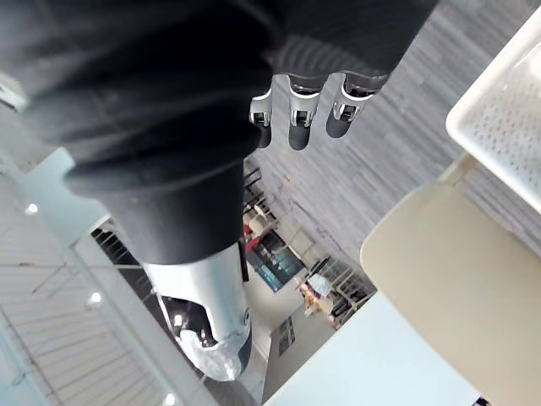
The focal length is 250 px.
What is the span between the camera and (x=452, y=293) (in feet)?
1.316

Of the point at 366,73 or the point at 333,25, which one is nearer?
the point at 333,25

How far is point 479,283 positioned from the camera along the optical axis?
0.385 m

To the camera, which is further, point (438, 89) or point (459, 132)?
point (438, 89)

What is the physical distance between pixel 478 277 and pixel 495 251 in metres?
0.045

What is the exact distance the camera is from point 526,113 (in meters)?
0.343

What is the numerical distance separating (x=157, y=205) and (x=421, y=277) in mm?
469

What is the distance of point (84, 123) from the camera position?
0.046 metres

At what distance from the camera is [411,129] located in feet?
3.770

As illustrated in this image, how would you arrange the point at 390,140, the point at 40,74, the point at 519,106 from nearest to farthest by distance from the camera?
the point at 40,74
the point at 519,106
the point at 390,140

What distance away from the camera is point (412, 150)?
1.230 m

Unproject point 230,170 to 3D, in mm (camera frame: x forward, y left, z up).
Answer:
(67, 9, 11)

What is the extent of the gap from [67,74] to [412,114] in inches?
51.17

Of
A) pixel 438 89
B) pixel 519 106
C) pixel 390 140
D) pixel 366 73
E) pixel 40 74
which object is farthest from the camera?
pixel 390 140

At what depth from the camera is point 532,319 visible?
35.3cm

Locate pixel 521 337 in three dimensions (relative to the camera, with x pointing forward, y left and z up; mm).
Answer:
(357, -369, -176)

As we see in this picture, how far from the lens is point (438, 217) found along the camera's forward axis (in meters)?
0.407

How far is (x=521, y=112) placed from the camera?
0.345 metres

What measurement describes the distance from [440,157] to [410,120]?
21.2 centimetres

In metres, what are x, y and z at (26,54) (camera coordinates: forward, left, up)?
(0.039, 0.037, 0.025)

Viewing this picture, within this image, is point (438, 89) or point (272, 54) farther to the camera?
point (438, 89)

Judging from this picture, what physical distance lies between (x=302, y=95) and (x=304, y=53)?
0.267 ft

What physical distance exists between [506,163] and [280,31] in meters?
0.440
